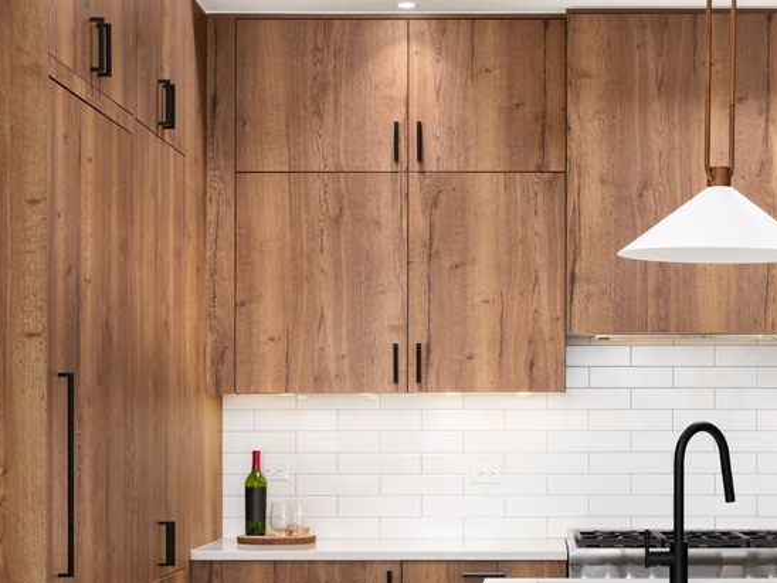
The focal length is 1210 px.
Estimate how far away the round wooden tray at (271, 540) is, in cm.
434.0
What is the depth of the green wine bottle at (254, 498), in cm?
449.2
